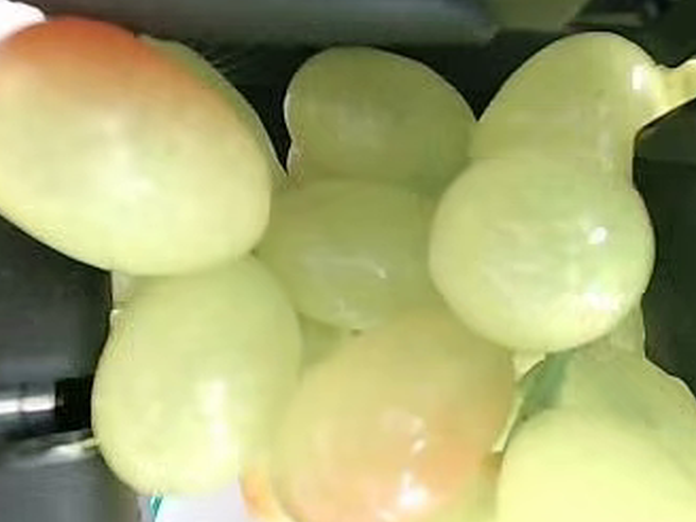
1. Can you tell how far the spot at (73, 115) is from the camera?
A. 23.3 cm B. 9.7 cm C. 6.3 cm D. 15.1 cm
C
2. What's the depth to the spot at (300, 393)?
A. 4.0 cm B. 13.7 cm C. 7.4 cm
C
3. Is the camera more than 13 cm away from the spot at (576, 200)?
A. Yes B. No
B
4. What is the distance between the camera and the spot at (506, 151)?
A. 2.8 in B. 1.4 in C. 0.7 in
A
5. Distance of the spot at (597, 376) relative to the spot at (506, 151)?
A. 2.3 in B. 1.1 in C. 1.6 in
B
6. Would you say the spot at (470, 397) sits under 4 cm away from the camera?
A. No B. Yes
A
